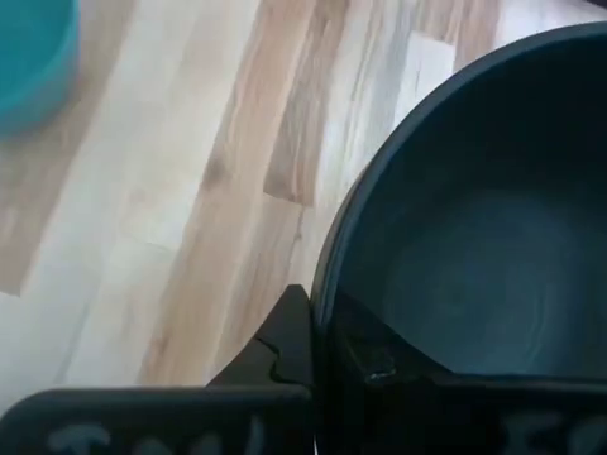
Quick one: the bowl at x=478, y=272 or the point at x=269, y=283, which is farther out from the camera? Format: JSON
Answer: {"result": "point at x=269, y=283"}
